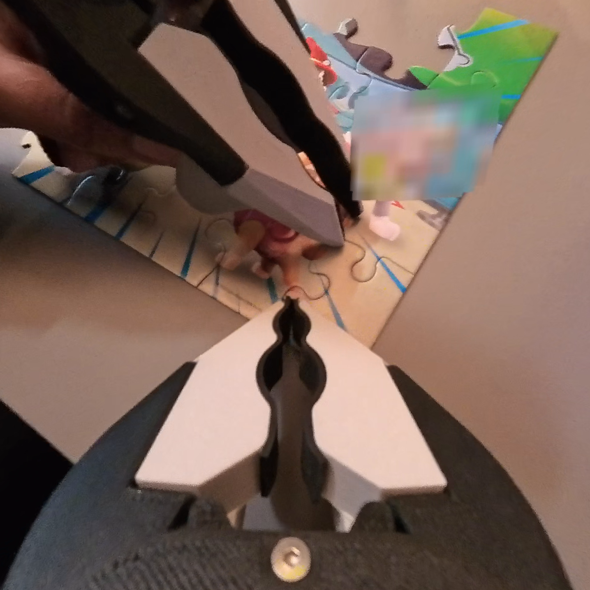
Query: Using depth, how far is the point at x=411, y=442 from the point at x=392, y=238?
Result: About 11.7 cm
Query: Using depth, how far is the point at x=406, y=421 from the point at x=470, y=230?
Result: About 12.6 cm
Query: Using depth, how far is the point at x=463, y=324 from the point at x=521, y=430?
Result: About 4.9 cm
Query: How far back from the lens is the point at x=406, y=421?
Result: About 7.5 cm
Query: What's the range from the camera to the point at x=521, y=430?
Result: About 13.3 cm
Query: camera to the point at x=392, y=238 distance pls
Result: About 16.8 cm
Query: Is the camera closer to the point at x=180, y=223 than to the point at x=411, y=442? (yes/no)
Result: No
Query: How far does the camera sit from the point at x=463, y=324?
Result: About 15.0 cm
